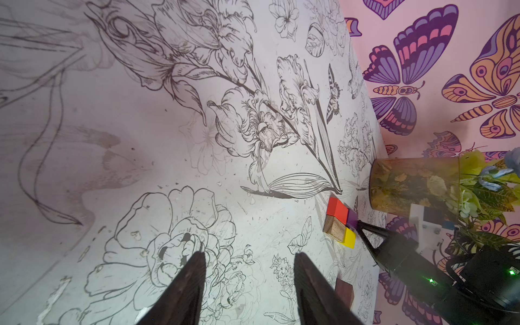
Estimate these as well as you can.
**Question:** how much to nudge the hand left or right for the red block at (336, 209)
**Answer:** 15.1 cm right, approximately.

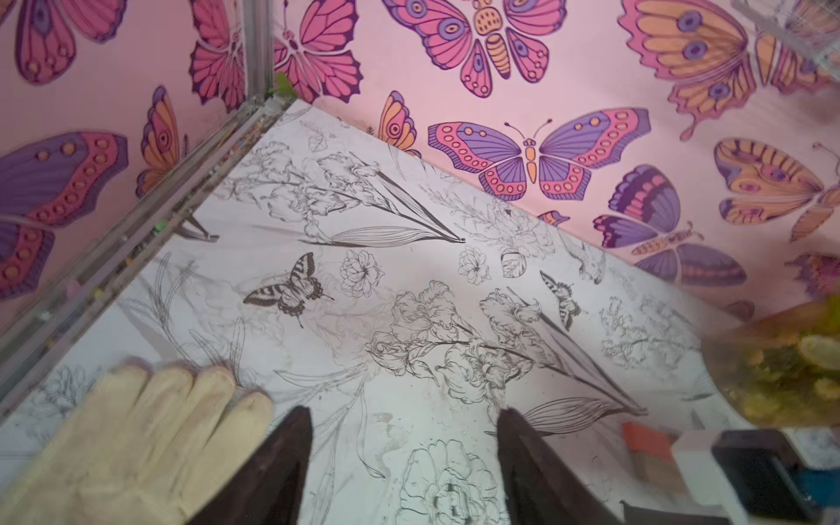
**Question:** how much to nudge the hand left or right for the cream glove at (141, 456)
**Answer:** 19.5 cm left, approximately.

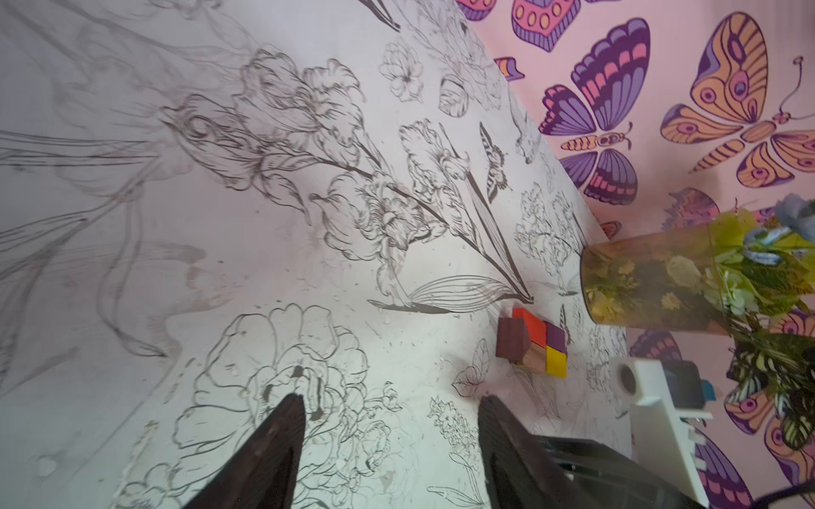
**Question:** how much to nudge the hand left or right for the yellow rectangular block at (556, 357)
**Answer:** 21.5 cm right, approximately.

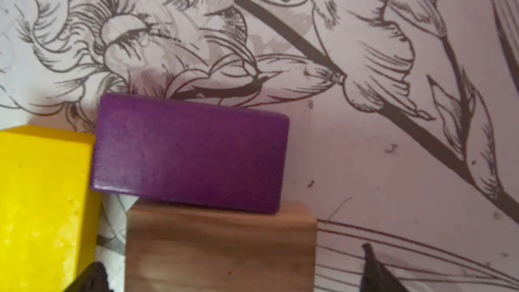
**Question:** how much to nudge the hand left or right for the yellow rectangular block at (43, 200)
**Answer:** 6.0 cm left, approximately.

